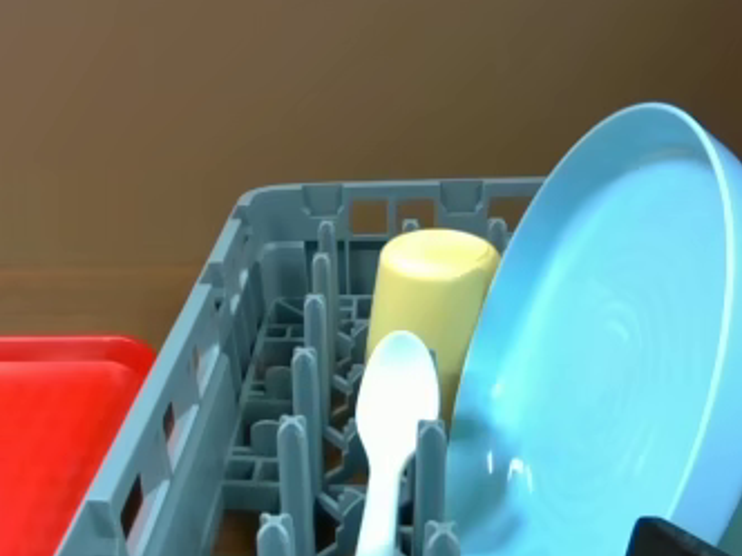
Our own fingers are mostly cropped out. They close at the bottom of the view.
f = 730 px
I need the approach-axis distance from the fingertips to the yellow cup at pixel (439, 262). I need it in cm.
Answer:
Still 22.7 centimeters.
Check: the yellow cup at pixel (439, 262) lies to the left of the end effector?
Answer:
No
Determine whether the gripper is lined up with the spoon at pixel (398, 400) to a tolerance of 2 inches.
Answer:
No
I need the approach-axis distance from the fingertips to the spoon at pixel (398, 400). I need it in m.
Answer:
0.167 meters from the fingertips.
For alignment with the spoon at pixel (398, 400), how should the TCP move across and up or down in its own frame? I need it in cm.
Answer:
The gripper should go 4.7 centimeters right and 8.8 centimeters down.
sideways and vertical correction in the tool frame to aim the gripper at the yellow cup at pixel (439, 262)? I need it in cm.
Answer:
Shift 7.2 centimeters right and 5.5 centimeters down.
